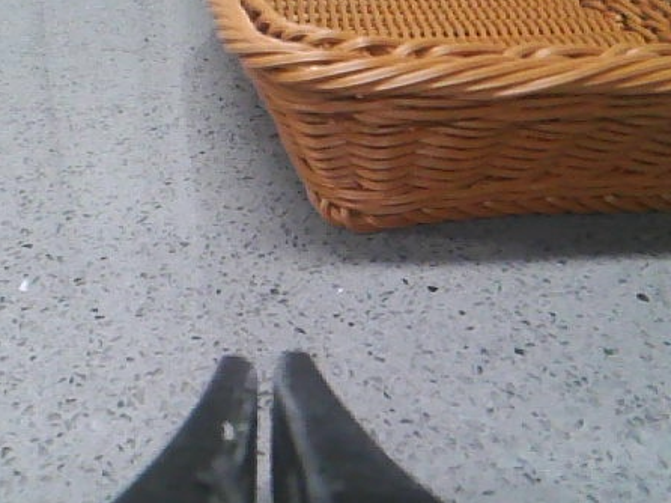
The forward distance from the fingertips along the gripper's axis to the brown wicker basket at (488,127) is 9 cm.
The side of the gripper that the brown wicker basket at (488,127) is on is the right.
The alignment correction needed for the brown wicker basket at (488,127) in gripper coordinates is 6 cm right and 3 cm up.
